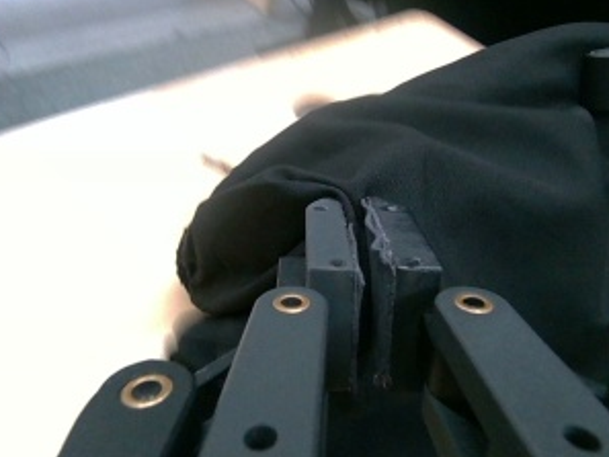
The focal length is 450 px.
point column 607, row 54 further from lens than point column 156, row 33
No.
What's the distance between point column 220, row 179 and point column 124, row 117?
Approximately 9.1 cm.
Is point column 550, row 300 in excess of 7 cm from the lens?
Yes.
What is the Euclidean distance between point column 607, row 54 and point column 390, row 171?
Approximately 11.1 cm.
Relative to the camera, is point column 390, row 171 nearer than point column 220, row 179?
Yes.
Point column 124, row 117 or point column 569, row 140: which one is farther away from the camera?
Point column 124, row 117.
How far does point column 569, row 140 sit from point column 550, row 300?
Approximately 5.9 cm.
